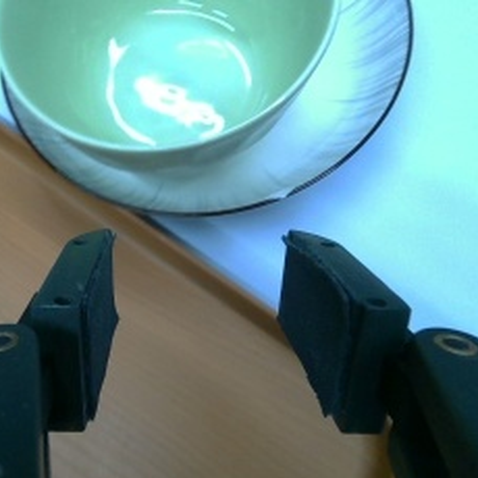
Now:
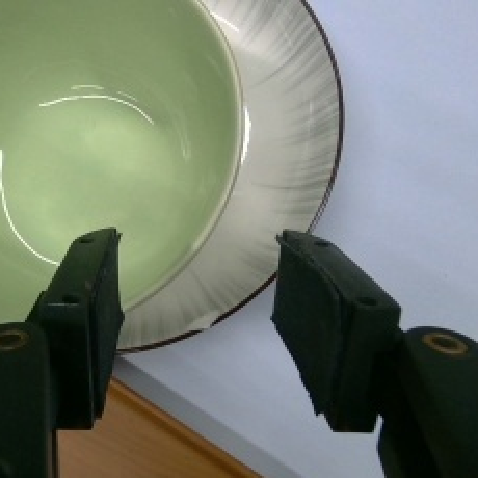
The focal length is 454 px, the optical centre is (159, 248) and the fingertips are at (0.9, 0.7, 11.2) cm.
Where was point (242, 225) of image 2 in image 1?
[307, 127]
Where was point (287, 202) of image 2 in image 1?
[351, 110]
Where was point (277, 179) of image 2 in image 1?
[342, 95]
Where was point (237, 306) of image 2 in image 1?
[306, 184]
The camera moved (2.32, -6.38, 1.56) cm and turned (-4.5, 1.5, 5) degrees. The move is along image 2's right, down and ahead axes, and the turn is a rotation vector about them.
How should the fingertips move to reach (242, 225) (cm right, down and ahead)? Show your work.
Match in image 1: (307, 127)
Lens distortion: small
Corrected for the turn = (307, 127) rotated by (4.5, -1.5, -5) degrees = (285, 77)
Parallax in y = 77 − 225 = -148 px
Pixels from centre = 77 − 248 = -171 px
Depth = (focal length × move down − pixels from centre × move ahead) ÷ parallax = (454 × (-6.38) − (-171) × 1.56) ÷ (-148) = (-2896.52 − (-266.76)) ÷ (-148) = -2629.76 ÷ (-148) = 17.8 cm
Right of the camera = (x − centre x) × depth ÷ focal length = (242 − 159) × 17.8 ÷ 454 = 3.3 cm
Down from the camera = (y − centre y) × depth ÷ focal length = (225 − 248) × 17.8 ÷ 454 = -0.9 cm
From the fingertips = (right, down, depth) − fingertips = (3.3, -0.9, 17.8) − (0.9, 0.7, 11.2) = (2.4, -1.6, 6.6) cm
Between the fingers? no
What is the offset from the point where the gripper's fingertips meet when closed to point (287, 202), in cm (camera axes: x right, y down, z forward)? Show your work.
Match in image 1: (351, 110)
Lens distortion: small
Corrected for the turn = (351, 110) rotated by (4.5, -1.5, -5) degrees = (328, 56)
Parallax in y = 56 − 202 = -146 px
Pixels from centre = 56 − 248 = -192 px
Depth = (focal length × move down − pixels from centre × move ahead) ÷ parallax = (454 × (-6.38) − (-192) × 1.56) ÷ (-146) = (-2896.52 − (-299.52)) ÷ (-146) = -2597 ÷ (-146) = 17.8 cm
Right of the camera = (x − centre x) × depth ÷ focal length = (287 − 159) × 17.8 ÷ 454 = 5.0 cm
Down from the camera = (y − centre y) × depth ÷ focal length = (202 − 248) × 17.8 ÷ 454 = -1.8 cm
From the fingertips = (right, down, depth) − fingertips = (5.0, -1.8, 17.8) − (0.9, 0.7, 11.2) = (4.1, -2.5, 6.6) cm
Between the fingers? no
